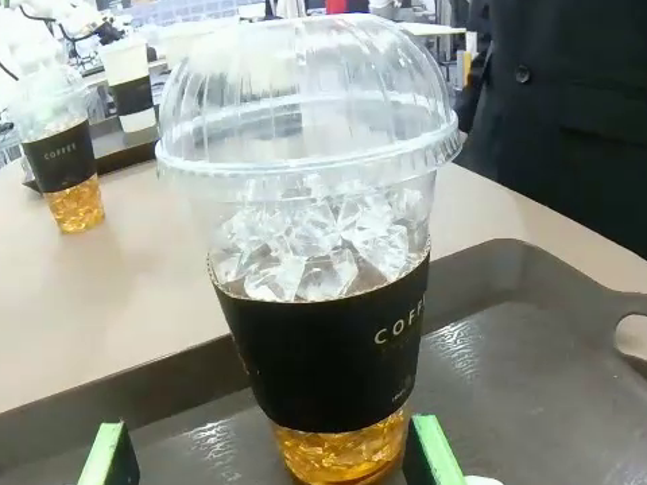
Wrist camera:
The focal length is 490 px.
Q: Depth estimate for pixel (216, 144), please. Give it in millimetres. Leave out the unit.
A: 116
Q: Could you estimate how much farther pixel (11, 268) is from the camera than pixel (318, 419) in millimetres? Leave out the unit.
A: 274
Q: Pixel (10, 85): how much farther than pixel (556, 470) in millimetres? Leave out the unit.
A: 2013
